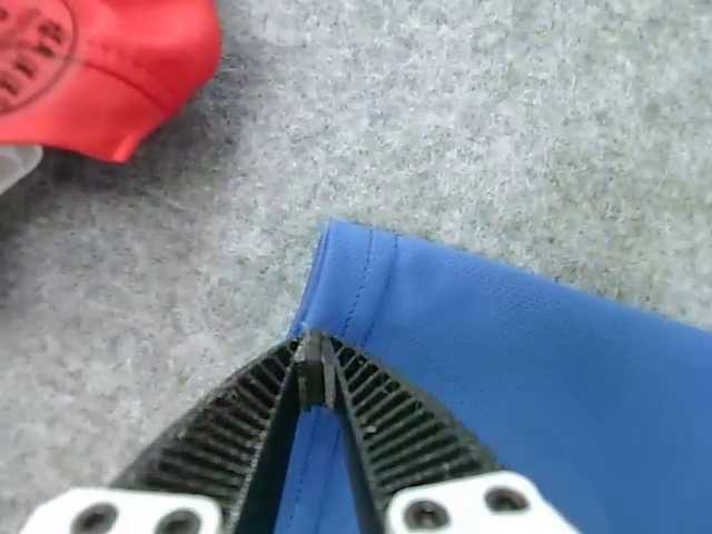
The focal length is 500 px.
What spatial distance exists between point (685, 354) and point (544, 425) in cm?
4.3

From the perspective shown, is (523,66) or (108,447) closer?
(108,447)

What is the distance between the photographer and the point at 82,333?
141 millimetres

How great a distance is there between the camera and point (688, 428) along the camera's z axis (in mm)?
139

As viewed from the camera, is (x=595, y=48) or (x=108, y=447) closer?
(x=108, y=447)

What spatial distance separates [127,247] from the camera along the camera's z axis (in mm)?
144

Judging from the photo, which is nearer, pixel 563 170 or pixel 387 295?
pixel 387 295

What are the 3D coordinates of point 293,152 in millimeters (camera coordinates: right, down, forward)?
(-15, -33, 151)

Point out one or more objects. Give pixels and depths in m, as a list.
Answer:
- crumpled red shirt (101, 67): 0.103 m

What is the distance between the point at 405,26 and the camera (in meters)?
0.157

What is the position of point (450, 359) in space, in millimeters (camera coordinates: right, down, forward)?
(29, 26, 138)

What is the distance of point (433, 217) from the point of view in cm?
15.1

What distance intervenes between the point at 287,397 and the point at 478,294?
60 millimetres

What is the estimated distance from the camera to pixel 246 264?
0.146 m

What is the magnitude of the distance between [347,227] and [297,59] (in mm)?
57

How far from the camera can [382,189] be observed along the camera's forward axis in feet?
0.497

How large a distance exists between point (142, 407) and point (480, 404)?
9.2 centimetres

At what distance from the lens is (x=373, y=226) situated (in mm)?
150
